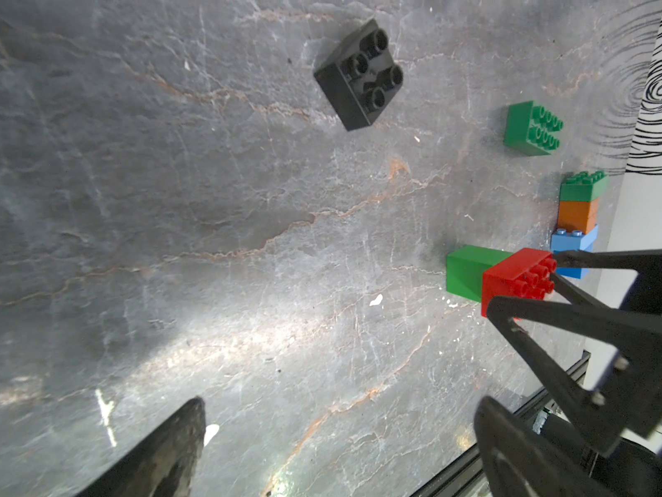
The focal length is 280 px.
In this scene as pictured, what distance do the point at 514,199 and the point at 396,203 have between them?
17.5cm

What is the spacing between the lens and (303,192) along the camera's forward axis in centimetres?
14.4

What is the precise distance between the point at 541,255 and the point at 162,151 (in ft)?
0.792

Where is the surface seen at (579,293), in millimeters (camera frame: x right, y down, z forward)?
(191, 32, 208)

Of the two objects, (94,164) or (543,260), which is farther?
(543,260)

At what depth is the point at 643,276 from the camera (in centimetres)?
18.3

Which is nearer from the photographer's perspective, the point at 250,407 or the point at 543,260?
the point at 250,407

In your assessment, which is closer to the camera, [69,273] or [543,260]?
[69,273]

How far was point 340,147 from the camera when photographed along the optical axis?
0.153 metres

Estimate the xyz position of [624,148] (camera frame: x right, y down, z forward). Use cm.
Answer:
(53.3, -17.0, 49.2)

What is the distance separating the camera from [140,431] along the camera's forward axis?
0.119m

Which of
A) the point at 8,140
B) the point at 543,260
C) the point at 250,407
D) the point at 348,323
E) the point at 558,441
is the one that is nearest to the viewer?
the point at 8,140

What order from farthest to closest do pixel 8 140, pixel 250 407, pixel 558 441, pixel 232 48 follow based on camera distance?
pixel 558 441
pixel 250 407
pixel 232 48
pixel 8 140

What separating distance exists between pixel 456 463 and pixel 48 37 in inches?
16.58

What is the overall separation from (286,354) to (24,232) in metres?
0.113

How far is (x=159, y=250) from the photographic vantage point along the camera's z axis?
4.42 inches

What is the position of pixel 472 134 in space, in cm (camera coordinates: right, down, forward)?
(11.3, -8.5, 22.0)

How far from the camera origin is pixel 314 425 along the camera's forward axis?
174 mm

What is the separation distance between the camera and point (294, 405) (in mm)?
162

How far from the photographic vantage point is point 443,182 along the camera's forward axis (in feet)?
0.683

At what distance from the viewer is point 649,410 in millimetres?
113

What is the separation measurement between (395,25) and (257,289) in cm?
15.8

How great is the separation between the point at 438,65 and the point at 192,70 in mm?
155
